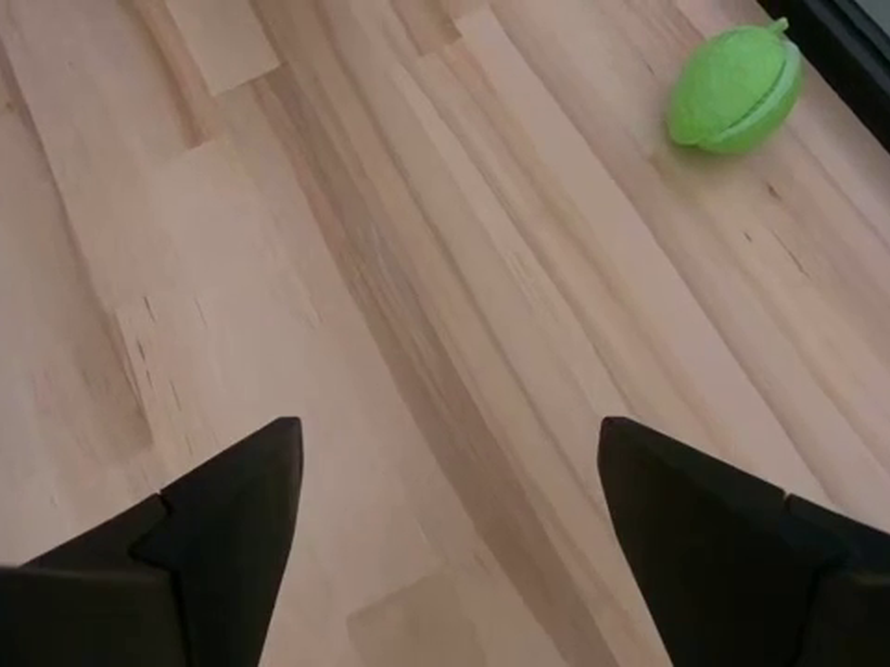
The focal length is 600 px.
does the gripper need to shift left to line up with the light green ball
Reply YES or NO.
NO
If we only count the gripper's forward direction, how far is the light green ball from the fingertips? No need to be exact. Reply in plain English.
Counting only the direction the gripper points, the light green ball is ahead of the jaw tips by 20 cm.
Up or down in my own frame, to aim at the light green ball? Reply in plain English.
Judging by the wrist camera, the tool tip reaches alignment with the light green ball by moving up.
